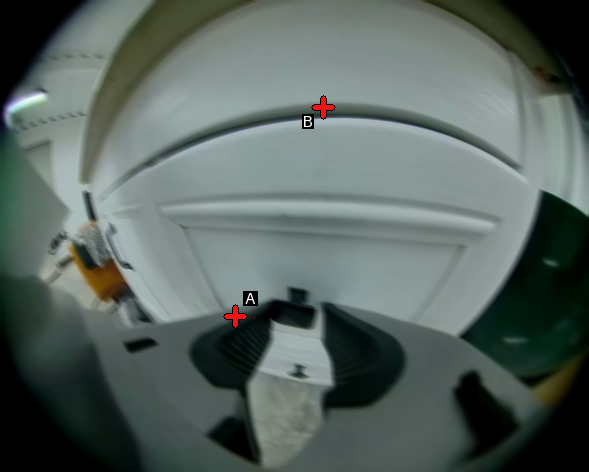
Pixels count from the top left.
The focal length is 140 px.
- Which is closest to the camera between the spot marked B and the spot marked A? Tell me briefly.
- Pretty sure it's the spot marked B.
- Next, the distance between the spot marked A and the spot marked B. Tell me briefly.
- Somewhere around 12.7 cm.
